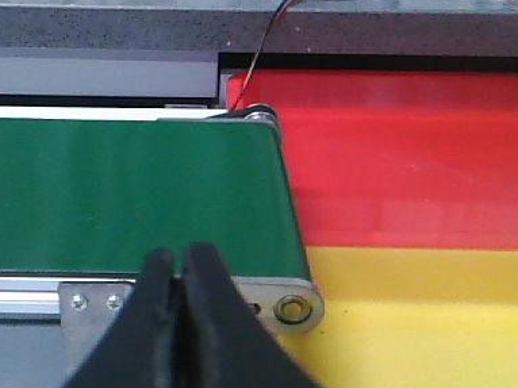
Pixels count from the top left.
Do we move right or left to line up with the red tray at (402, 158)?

right

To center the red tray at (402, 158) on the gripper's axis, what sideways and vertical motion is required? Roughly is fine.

177 mm right, then 141 mm down

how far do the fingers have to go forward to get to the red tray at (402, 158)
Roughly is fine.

about 374 mm

